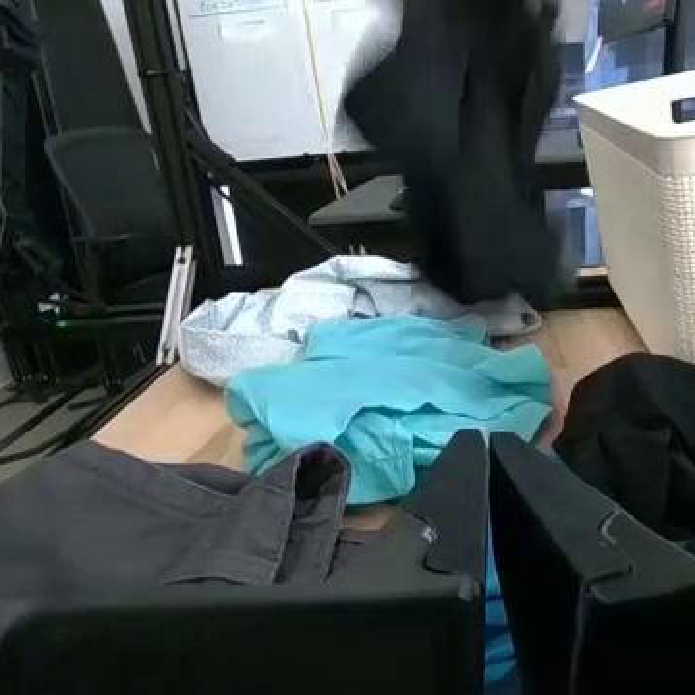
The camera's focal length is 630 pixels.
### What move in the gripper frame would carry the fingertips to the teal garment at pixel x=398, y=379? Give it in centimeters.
3.7 centimetres left, 12.5 centimetres down, 32.6 centimetres forward

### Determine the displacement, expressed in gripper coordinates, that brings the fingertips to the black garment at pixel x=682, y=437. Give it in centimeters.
13.0 centimetres right, 11.4 centimetres down, 21.9 centimetres forward

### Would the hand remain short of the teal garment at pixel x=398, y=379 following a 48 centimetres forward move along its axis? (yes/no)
no

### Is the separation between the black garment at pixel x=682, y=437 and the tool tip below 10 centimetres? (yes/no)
no

